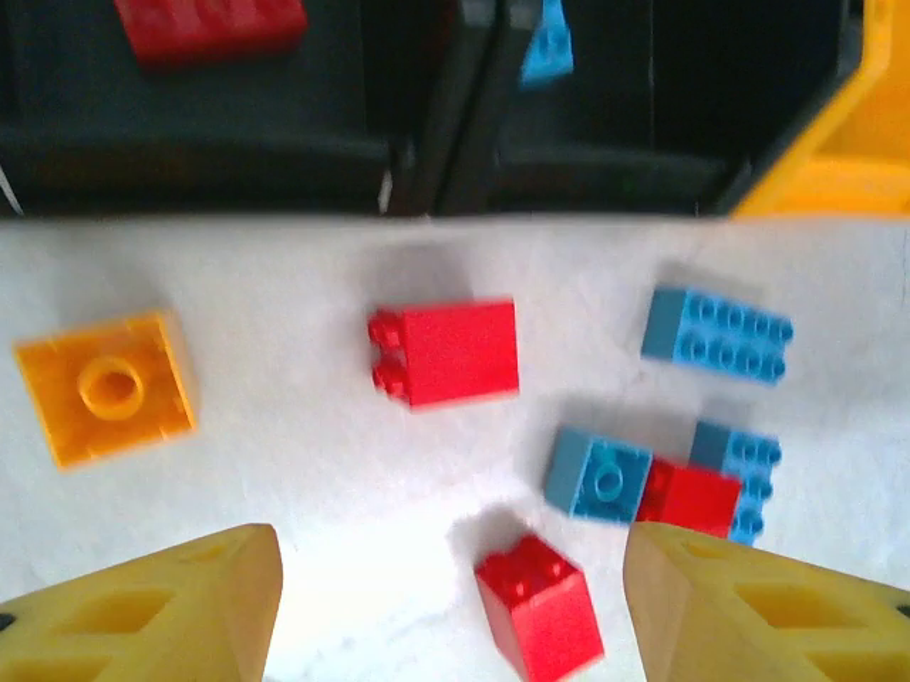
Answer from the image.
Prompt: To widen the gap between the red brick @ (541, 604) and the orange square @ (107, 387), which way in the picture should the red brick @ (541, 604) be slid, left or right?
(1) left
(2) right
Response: (2)

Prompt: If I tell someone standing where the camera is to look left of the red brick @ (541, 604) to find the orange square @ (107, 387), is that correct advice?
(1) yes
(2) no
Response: (1)

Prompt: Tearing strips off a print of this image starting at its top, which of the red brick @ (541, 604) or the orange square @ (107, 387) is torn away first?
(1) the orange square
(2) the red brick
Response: (1)

